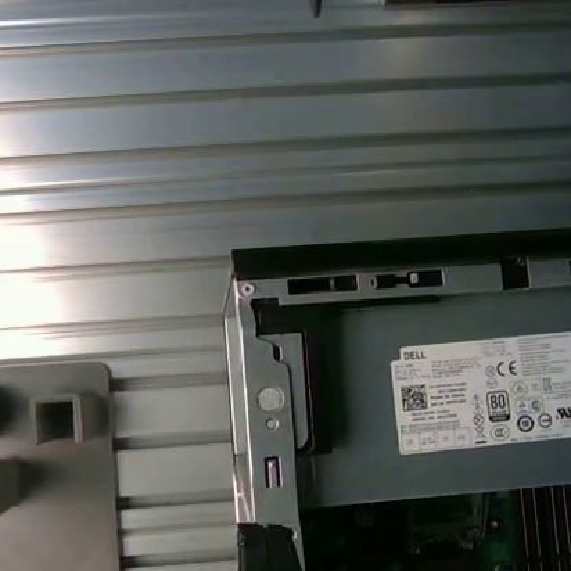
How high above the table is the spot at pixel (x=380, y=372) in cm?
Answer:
15.8 centimetres
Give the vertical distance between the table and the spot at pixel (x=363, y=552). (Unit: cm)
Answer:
1.9 centimetres
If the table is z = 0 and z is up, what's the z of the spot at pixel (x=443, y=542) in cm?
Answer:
2.0 centimetres
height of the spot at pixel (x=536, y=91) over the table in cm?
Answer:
0.0 centimetres
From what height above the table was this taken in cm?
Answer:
37.5 centimetres
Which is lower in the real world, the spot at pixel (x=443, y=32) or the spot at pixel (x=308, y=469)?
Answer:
The spot at pixel (x=443, y=32)
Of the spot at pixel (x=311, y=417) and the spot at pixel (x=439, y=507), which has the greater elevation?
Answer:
The spot at pixel (x=311, y=417)
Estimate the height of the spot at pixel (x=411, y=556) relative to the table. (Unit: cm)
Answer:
1.9 centimetres
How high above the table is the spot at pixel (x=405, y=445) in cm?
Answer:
15.7 centimetres
